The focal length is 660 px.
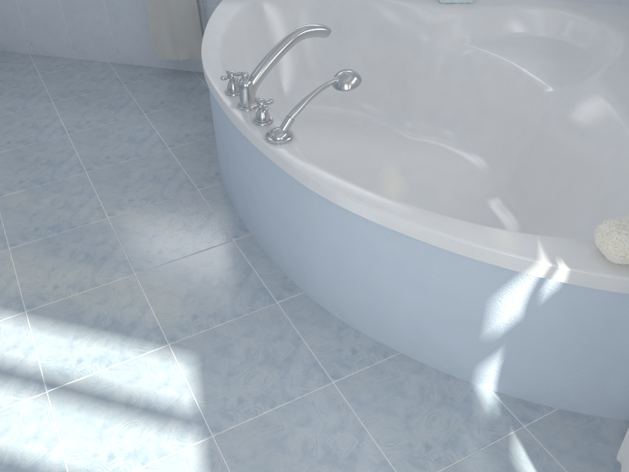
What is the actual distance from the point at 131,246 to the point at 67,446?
748 millimetres

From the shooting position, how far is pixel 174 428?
5.27 ft

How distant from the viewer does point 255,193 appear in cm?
200

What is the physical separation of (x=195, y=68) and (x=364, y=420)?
6.94ft

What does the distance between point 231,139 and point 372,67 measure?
0.89 meters

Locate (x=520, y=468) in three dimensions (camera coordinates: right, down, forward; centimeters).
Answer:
(46, 52, 151)

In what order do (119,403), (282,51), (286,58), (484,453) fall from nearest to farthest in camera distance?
1. (484,453)
2. (119,403)
3. (282,51)
4. (286,58)

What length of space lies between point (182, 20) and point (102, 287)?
4.82 feet

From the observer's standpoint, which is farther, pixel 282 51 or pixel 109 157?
pixel 109 157

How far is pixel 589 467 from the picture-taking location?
150 centimetres

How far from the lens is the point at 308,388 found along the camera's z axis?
1.69 meters

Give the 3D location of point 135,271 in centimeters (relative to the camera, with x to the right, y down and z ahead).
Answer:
(-56, 11, 206)

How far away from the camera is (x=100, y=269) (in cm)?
207

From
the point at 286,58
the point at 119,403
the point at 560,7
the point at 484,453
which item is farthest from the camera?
the point at 286,58

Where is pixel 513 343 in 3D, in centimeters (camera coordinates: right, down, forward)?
(46, 25, 155)

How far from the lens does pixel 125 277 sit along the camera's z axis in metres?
2.04

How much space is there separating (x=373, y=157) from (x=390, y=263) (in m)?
0.95

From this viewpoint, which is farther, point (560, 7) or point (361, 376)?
point (560, 7)

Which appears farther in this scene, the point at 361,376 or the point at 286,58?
the point at 286,58

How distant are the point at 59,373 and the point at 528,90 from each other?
1.72 meters

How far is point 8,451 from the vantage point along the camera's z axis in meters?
1.56

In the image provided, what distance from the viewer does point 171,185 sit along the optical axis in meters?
2.42

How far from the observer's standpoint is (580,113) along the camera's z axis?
1.97 metres
